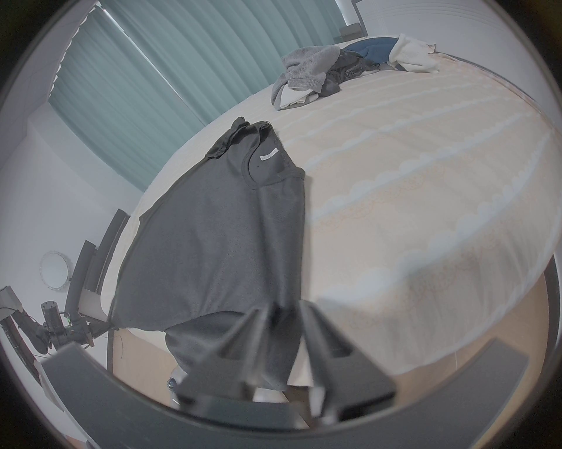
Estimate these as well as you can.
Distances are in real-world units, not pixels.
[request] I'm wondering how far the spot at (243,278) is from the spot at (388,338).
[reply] I get 0.117 metres.
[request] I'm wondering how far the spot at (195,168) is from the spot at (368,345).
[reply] I get 0.506 metres.
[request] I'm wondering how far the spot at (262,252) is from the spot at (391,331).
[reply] I get 0.114 metres.
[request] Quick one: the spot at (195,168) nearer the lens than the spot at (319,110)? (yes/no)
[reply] No.
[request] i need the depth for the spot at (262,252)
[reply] The camera is 0.132 metres from the spot at (262,252).
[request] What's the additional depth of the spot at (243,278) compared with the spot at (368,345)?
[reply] 0.055 metres, approximately.
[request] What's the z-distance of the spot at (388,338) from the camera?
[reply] Somewhere near 0.067 metres.
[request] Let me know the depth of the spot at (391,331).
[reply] That's 0.068 metres.
